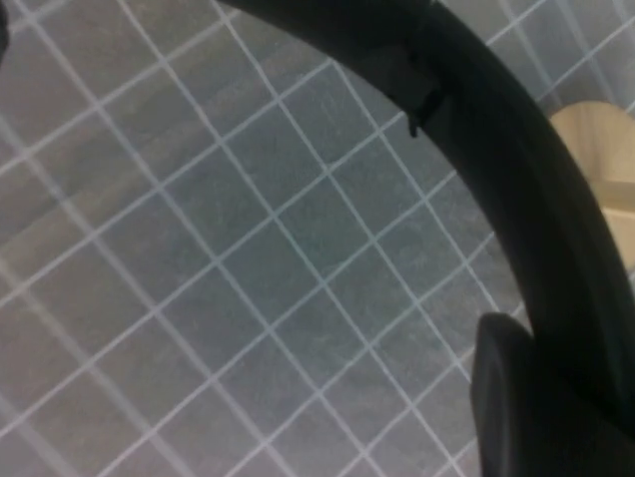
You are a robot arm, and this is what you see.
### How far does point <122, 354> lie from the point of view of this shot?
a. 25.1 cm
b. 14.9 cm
a

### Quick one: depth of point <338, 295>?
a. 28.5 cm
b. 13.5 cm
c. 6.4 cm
a

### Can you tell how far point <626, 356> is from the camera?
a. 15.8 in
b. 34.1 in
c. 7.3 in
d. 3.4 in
d

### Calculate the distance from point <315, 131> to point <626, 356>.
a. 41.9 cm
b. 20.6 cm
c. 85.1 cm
b

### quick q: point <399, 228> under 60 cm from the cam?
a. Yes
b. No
a

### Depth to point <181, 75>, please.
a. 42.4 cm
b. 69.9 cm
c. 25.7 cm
c

